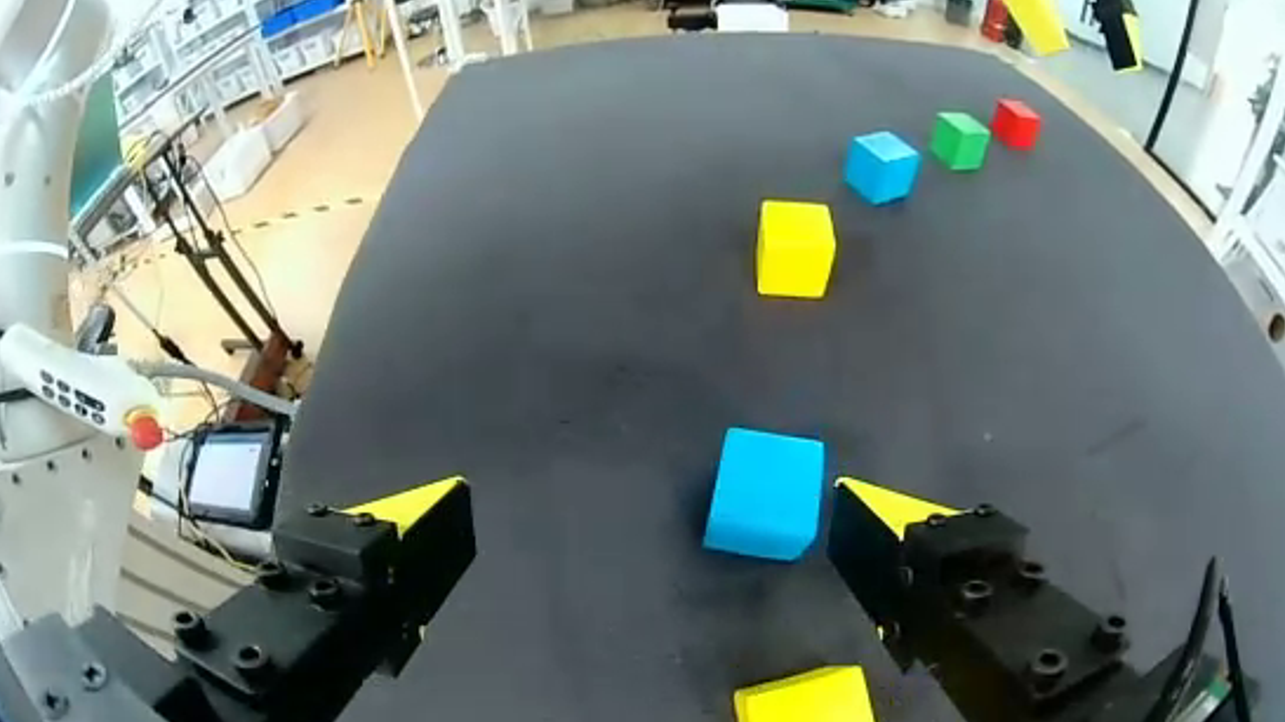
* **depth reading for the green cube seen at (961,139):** 0.275 m
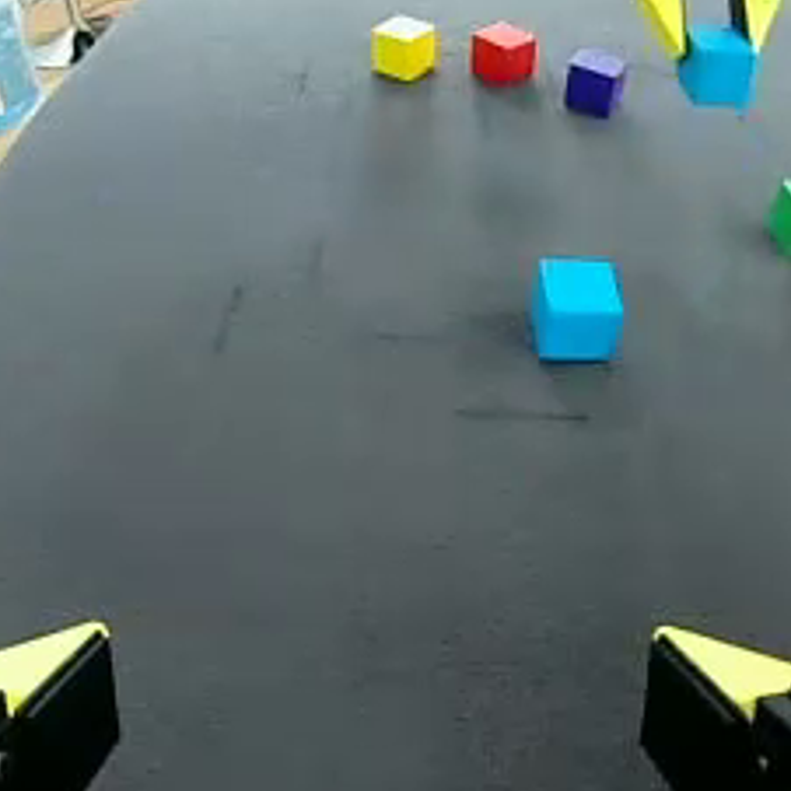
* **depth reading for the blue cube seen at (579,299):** 0.284 m
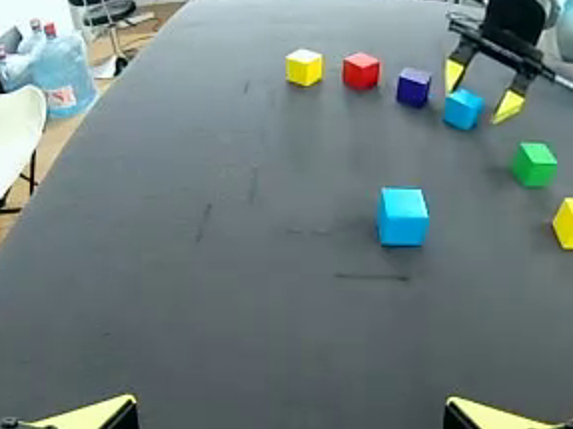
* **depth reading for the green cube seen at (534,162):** 0.322 m
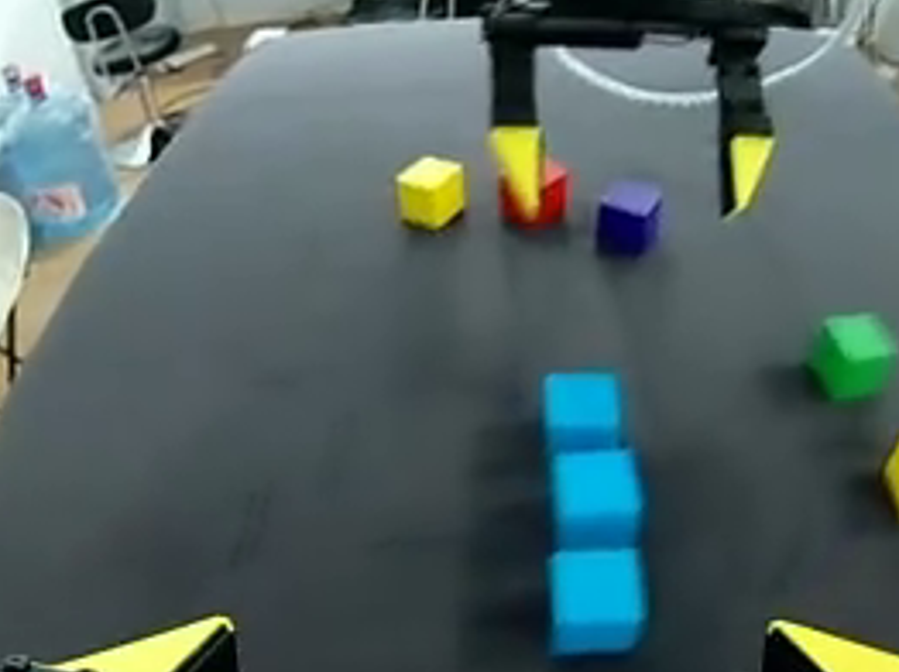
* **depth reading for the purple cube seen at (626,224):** 0.417 m
